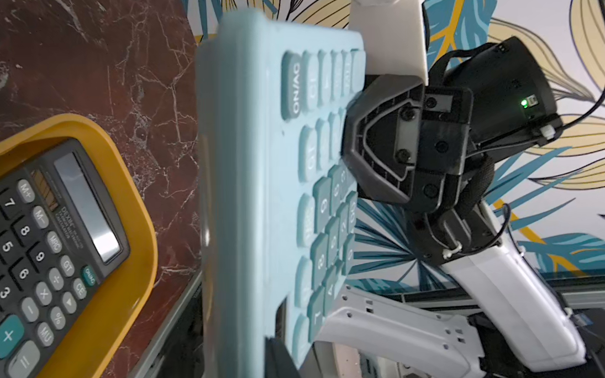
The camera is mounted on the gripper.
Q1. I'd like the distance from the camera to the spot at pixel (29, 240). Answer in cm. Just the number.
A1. 23.7

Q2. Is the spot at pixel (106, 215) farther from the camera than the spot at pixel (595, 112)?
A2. No.

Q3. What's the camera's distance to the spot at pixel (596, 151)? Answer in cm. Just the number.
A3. 66.0

